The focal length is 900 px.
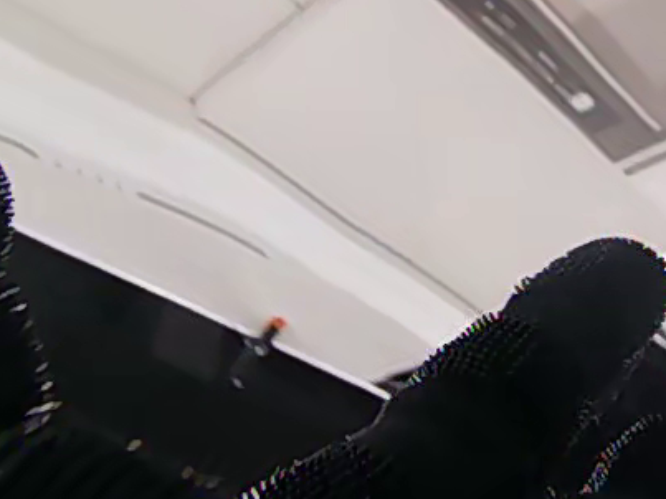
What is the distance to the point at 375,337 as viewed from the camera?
120.1cm

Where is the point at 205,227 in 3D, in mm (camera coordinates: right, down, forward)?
(-137, -29, 1039)

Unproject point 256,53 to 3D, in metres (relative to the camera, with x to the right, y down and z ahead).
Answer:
(-0.069, -0.186, 0.851)

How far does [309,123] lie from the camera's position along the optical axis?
91.4cm

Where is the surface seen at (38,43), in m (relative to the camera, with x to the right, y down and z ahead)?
(-0.263, -0.189, 0.845)

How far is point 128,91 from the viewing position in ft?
2.910

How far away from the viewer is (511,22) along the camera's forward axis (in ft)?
2.611

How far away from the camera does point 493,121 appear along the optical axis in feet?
2.933

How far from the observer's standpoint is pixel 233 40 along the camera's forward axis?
839mm

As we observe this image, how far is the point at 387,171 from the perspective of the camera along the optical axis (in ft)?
3.148

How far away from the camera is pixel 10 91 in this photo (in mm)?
885

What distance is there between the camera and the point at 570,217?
1003 mm
